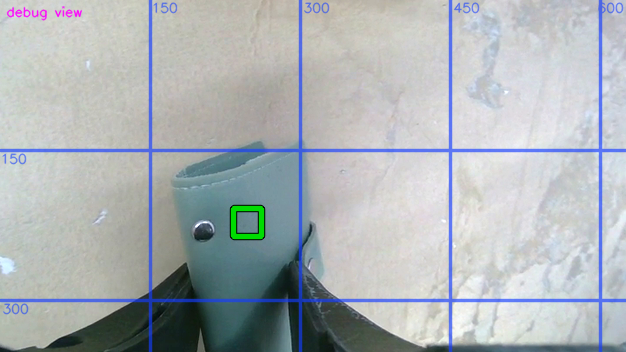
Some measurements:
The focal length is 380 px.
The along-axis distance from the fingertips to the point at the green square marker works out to 7 millimeters.
